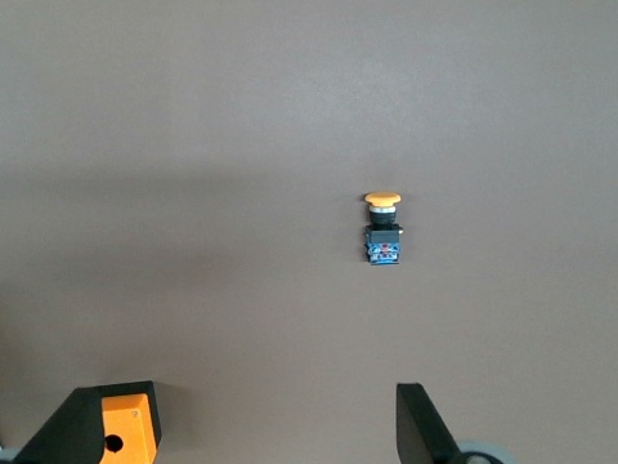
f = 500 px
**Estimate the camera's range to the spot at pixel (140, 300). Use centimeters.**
57.9

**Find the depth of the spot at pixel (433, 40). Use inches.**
21.3

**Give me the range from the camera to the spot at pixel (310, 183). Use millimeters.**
564

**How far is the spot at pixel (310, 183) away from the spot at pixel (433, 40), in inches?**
8.1

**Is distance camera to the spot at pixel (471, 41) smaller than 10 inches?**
no

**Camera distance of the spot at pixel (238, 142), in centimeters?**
54.9

